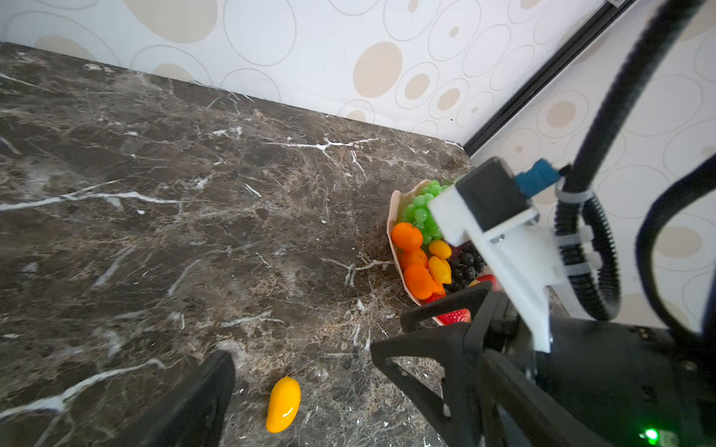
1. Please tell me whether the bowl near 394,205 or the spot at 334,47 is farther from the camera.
The spot at 334,47
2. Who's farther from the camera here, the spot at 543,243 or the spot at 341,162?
The spot at 341,162
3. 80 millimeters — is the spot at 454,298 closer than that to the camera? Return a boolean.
False
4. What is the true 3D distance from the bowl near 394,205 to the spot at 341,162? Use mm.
Around 146 millimeters
